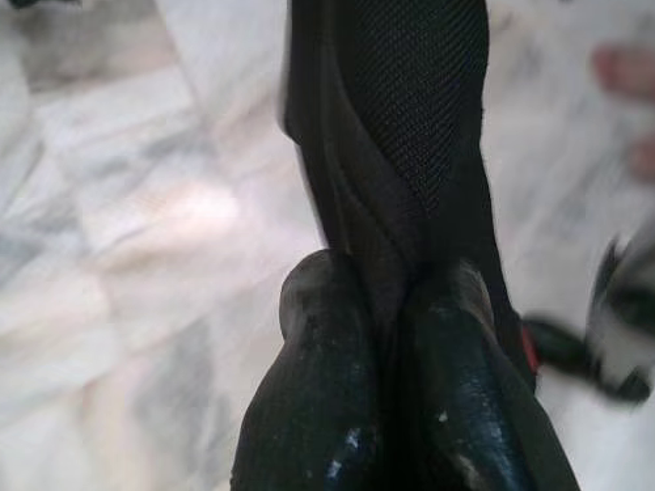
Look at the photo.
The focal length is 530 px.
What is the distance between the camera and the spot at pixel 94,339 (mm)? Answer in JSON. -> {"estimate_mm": 841}
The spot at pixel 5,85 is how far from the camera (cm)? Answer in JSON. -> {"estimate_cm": 104.4}
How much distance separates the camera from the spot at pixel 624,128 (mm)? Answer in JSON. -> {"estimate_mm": 862}
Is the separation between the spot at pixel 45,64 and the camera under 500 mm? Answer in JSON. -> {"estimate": false}
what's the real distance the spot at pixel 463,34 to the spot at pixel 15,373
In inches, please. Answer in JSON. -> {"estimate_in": 37.8}
